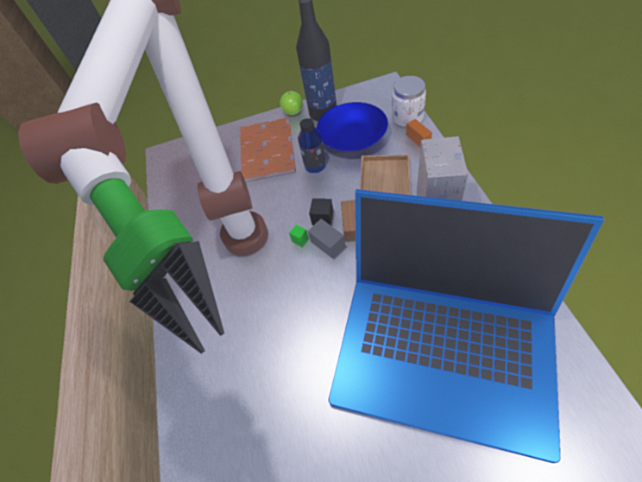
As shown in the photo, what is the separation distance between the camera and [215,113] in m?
2.210

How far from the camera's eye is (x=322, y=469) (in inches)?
23.65

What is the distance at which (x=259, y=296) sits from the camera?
77.6 centimetres

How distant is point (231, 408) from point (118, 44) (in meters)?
0.557

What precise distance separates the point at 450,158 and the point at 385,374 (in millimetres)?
384

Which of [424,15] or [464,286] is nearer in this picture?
[464,286]

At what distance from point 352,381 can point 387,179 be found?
1.465 feet

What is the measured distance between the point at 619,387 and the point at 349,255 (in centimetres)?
47.6

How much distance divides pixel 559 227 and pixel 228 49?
251.7cm

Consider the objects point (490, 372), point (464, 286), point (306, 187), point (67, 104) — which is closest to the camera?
point (67, 104)

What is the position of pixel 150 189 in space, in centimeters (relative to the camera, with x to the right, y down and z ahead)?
(-41.9, -12.6, 98.3)

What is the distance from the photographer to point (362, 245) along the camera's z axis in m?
0.686

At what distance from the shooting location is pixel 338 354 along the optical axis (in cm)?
68.3

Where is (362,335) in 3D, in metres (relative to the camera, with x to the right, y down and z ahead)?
(0.072, 0.162, 0.694)

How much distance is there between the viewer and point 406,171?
898mm

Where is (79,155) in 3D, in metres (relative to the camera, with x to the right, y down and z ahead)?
(-0.261, -0.092, 0.431)

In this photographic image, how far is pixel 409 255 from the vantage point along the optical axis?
670 millimetres

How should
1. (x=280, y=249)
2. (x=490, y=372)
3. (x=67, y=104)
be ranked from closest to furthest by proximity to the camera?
(x=67, y=104) → (x=490, y=372) → (x=280, y=249)

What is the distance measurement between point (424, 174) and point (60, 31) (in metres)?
2.220

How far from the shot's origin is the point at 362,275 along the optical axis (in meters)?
0.734

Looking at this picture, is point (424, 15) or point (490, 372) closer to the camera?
point (490, 372)

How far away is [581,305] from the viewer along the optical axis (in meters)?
1.353

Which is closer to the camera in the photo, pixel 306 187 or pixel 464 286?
pixel 464 286
